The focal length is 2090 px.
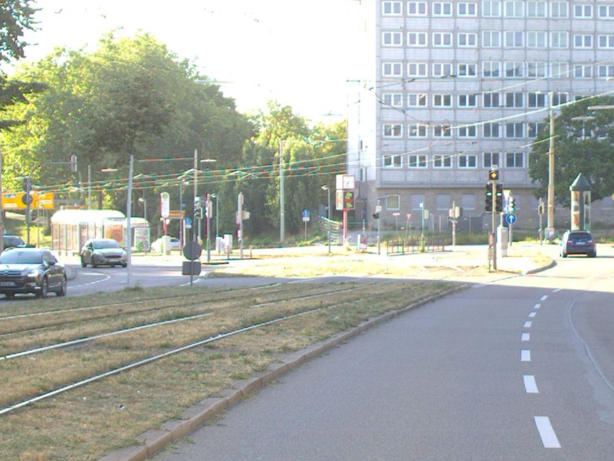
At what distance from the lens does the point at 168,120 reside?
5701 centimetres

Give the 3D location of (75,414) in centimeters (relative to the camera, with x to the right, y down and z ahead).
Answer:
(-177, 140, 1604)

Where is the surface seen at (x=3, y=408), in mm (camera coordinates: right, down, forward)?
(-2336, 1362, 16207)

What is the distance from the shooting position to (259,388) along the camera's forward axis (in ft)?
65.0

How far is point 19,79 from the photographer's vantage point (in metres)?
41.7

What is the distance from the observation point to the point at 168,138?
58.0 metres

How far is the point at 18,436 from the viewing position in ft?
46.6

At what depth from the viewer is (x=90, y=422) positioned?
50.8 feet

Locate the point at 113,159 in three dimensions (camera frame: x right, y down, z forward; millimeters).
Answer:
(-5291, -1924, 57525)

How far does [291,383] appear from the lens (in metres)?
22.0

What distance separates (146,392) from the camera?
18.4 m

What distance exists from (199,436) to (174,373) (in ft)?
17.5

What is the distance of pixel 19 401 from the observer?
55.6 ft
